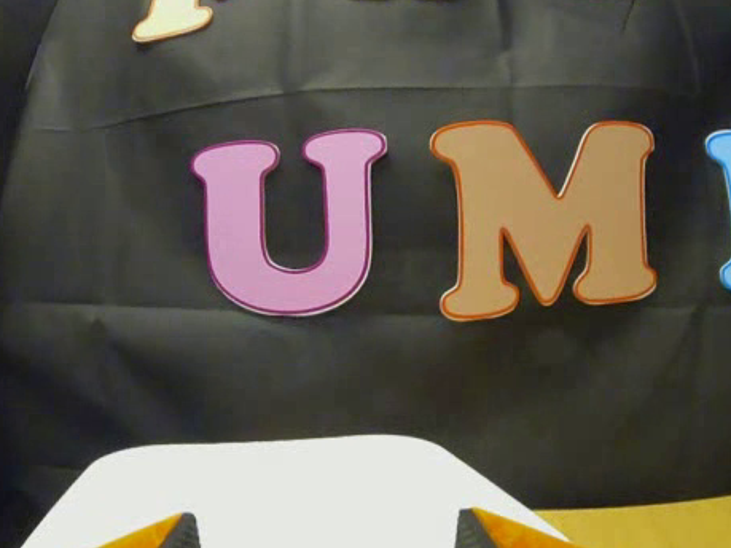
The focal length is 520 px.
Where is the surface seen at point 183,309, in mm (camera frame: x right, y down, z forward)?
(-282, 63, 744)

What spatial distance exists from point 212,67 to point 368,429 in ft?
2.279

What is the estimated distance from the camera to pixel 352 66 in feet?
2.283

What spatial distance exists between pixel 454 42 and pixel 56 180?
0.719 m

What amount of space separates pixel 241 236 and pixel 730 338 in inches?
30.34

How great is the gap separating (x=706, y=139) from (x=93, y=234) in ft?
3.270

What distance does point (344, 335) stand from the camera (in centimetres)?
71.1

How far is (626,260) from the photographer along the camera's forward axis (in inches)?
25.47

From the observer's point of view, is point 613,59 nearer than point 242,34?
Yes

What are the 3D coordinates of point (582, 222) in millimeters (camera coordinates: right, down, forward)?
(299, -81, 645)

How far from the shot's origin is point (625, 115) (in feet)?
2.060

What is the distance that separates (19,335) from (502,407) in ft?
2.705

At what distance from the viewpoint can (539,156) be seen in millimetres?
646

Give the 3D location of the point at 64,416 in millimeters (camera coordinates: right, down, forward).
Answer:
(-540, 294, 759)

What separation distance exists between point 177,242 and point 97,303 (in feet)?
0.643

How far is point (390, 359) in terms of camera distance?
705 mm

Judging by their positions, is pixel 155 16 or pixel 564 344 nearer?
pixel 564 344

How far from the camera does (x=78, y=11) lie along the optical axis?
79.8 cm

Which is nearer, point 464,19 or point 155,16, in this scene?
point 464,19

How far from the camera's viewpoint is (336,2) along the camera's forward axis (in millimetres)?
715

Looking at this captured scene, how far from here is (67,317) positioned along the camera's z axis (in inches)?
29.91
